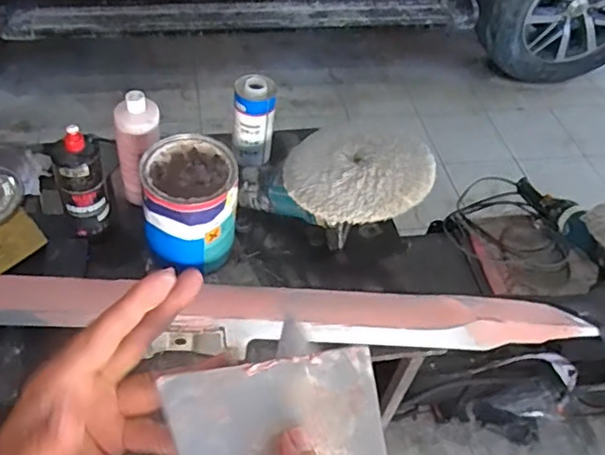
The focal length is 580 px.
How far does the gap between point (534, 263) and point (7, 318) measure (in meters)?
1.18

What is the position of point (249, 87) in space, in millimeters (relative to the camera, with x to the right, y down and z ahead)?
(-105, -279, 1122)

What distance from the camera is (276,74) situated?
2.54 meters

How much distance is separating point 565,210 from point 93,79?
1914 mm

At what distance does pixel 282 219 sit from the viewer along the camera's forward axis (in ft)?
3.82

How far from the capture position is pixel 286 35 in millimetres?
2423

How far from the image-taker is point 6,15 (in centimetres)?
205.0

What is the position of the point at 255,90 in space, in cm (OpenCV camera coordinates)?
(-9.3, -27.3, 112.6)

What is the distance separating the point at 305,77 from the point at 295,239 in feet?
5.35

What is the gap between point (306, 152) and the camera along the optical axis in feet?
3.51

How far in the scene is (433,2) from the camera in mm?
2571

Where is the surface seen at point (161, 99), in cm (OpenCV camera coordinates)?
(-63.4, -57.6, 251.8)

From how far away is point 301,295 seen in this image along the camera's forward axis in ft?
3.33

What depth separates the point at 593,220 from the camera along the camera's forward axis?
55.18 inches

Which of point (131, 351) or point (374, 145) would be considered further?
point (374, 145)

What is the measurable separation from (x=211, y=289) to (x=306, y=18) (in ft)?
5.58

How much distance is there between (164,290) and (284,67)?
2384 millimetres

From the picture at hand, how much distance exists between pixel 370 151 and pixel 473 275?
0.60 metres

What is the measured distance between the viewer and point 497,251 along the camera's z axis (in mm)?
1502

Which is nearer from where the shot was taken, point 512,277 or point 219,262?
point 219,262

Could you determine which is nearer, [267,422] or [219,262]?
[267,422]

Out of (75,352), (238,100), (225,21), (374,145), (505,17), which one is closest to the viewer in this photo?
(75,352)

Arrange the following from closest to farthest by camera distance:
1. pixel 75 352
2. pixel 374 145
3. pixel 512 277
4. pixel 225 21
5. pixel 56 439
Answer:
pixel 56 439 → pixel 75 352 → pixel 374 145 → pixel 512 277 → pixel 225 21
